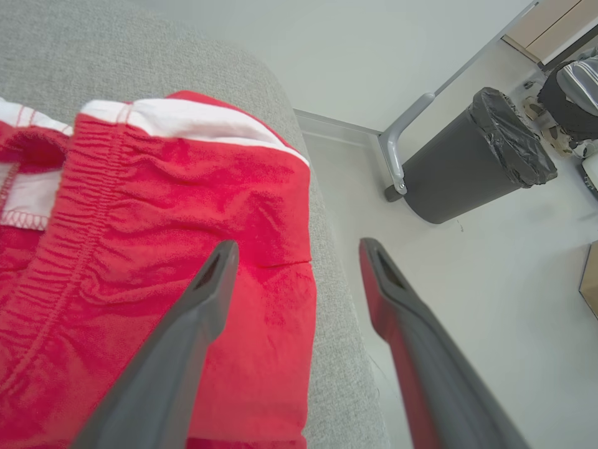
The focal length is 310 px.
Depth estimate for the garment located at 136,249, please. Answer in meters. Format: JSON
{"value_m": 0.112}
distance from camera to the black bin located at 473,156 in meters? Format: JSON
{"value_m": 0.770}
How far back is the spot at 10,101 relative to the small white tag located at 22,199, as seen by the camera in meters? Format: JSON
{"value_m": 0.028}
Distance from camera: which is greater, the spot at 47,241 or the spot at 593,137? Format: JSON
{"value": "spot at 593,137"}
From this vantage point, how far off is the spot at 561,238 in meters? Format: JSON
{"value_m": 1.380}
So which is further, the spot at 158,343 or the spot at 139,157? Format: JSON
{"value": "spot at 139,157"}
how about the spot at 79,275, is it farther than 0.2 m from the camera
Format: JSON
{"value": false}
